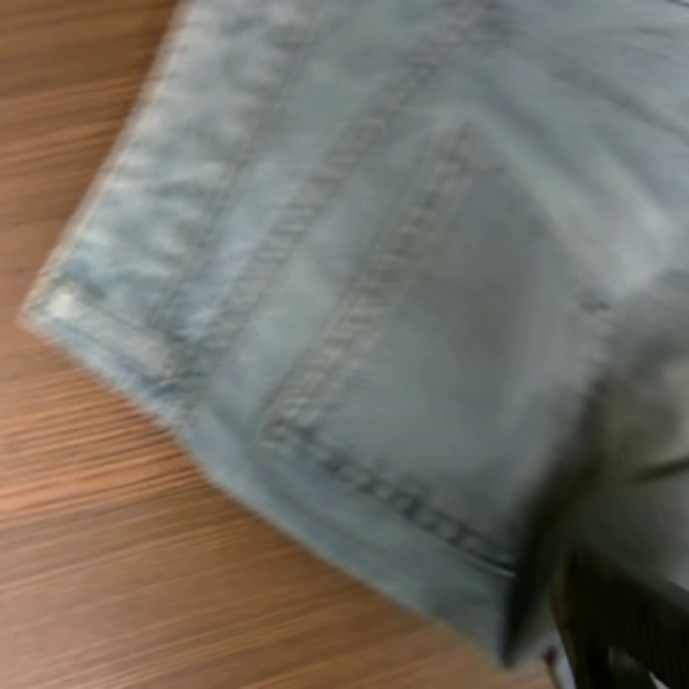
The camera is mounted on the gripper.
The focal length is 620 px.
Is the cloth at pixel (456,266) neither left of the centre nor in the exact middle of the photo?
yes
Relative to the cloth at pixel (456,266), is the camera's pointing error a rightward one?
no
